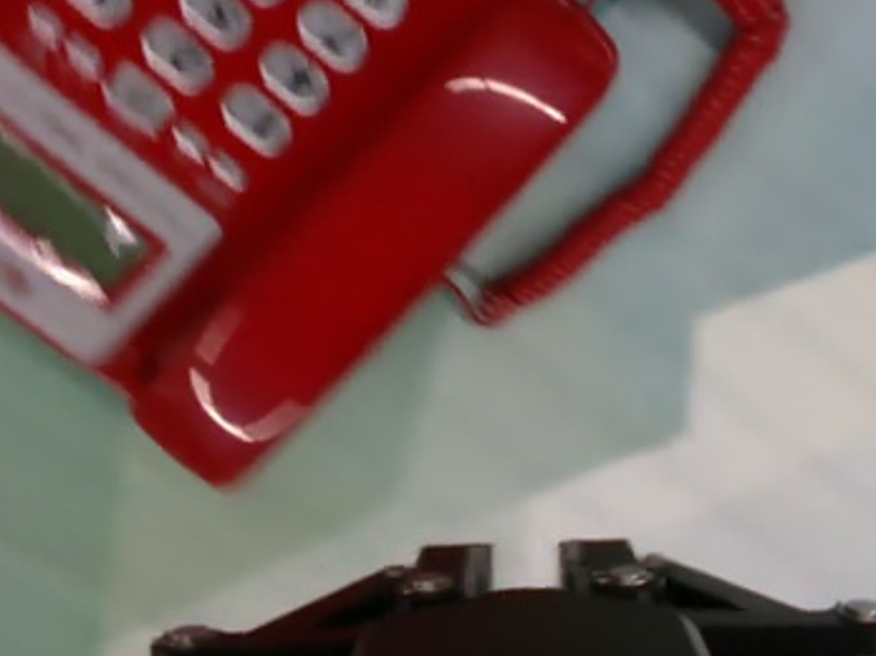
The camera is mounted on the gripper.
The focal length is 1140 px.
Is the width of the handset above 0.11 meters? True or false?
false
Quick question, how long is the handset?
Measured end to end, the handset is approximately 0.200 meters.
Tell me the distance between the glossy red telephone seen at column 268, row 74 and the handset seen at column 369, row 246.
The straight-line distance between the glossy red telephone seen at column 268, row 74 and the handset seen at column 369, row 246 is 0.064 meters.
